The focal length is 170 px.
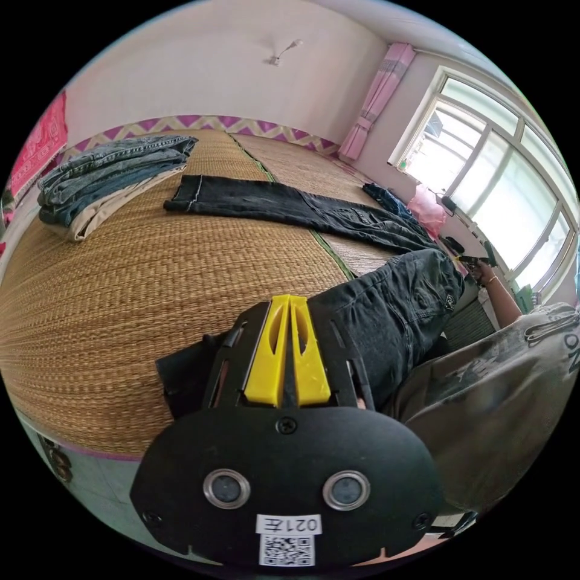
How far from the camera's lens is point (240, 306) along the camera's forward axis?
0.224 m

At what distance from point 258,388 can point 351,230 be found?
1.621 ft

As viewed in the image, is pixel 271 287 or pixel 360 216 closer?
pixel 271 287

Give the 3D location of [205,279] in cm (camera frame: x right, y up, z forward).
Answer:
(-12.6, 2.3, 22.8)

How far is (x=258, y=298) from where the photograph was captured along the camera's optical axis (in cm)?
23.9

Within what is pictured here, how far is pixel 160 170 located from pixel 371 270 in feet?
2.216

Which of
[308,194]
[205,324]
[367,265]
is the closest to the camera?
[205,324]

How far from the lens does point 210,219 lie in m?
0.311

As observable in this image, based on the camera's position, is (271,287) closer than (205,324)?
No

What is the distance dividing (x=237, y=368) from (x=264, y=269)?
0.216 metres

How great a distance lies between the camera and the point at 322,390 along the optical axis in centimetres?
6.3

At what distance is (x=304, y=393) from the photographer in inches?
2.46

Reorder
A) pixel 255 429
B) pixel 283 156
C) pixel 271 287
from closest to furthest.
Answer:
pixel 255 429, pixel 271 287, pixel 283 156

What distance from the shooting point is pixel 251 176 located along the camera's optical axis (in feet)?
1.648

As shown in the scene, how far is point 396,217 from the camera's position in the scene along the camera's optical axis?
77.0 cm

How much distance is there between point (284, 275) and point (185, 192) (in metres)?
0.330

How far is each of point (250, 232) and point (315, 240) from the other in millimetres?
153

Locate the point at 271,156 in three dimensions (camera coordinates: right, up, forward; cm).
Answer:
(-12.9, 87.5, 86.4)

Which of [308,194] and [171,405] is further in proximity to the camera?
[308,194]

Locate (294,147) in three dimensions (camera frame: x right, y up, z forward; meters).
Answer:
(0.030, 1.759, 1.582)

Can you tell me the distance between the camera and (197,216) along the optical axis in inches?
11.95

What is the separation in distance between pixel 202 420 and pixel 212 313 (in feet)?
0.572

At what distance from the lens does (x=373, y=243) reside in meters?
0.496
